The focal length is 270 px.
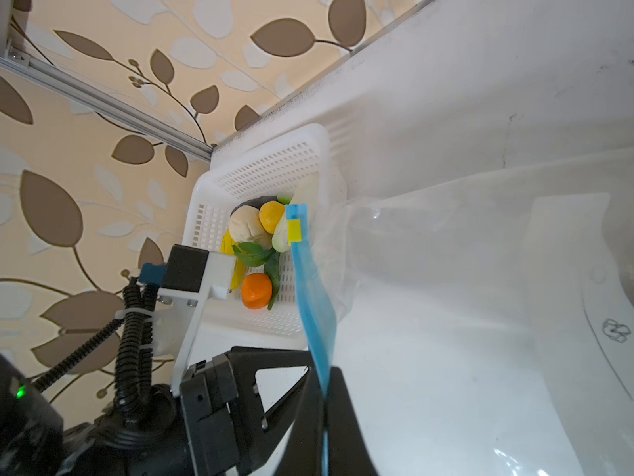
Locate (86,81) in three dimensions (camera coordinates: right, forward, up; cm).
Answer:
(-50.7, 59.5, 32.3)

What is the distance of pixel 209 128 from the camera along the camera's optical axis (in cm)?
73.1

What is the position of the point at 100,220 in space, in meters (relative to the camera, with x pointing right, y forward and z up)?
(-0.484, 0.613, 0.038)

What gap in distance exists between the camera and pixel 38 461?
0.413 feet

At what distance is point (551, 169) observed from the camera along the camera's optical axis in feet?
0.842

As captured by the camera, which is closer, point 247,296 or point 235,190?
point 247,296

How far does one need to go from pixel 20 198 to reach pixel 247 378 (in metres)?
0.640

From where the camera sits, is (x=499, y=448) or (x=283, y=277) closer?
(x=499, y=448)

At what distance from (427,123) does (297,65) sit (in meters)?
0.321

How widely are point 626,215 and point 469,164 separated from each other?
0.455 feet

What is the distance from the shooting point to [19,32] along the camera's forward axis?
0.495m

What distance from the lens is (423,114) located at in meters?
0.361

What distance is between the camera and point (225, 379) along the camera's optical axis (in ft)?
0.532

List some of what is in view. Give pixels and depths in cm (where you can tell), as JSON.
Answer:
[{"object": "green leaf", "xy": [254, 253], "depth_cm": 45.7}, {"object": "pale cucumber", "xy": [281, 239]}, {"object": "lemon", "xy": [270, 214], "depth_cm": 45.7}]

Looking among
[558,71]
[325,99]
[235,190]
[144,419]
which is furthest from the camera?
[235,190]

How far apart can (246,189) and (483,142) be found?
39.6 cm

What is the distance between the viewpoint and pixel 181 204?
0.758 meters

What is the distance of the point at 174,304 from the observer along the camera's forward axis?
0.626ft
